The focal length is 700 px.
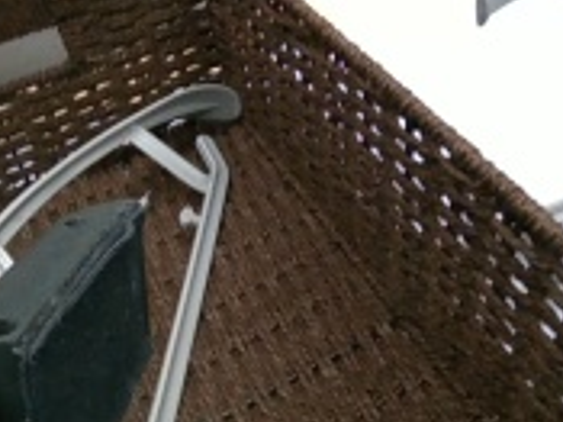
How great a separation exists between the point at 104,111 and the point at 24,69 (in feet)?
4.644

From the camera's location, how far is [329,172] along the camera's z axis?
1.034ft

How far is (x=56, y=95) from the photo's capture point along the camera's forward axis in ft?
1.211

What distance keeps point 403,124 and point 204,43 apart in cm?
18.4

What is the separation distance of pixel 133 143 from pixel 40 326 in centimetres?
33.0

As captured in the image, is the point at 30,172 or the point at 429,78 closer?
the point at 30,172

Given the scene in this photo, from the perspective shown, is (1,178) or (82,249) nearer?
(82,249)

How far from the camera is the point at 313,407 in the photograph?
27.8 centimetres

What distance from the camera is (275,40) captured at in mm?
313

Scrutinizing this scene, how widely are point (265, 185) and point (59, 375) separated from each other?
297 mm

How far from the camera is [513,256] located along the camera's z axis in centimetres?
20.1

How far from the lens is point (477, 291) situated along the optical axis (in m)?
0.228

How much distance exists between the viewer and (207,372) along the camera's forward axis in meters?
0.296

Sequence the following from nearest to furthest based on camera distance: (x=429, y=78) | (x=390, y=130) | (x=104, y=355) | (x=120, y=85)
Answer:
1. (x=104, y=355)
2. (x=390, y=130)
3. (x=120, y=85)
4. (x=429, y=78)

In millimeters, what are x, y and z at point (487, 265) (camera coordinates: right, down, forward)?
(65, 17, 216)

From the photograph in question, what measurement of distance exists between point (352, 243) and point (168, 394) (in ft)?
0.347

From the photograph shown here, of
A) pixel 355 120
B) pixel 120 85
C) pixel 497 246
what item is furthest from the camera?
pixel 120 85

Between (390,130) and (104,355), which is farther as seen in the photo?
(390,130)

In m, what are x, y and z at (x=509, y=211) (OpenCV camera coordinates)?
(0.065, 0.000, 0.194)

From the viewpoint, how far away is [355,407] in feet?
0.903

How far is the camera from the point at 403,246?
0.888ft

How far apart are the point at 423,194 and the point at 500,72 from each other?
223mm

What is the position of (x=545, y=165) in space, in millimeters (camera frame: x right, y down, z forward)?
(141, -24, 366)
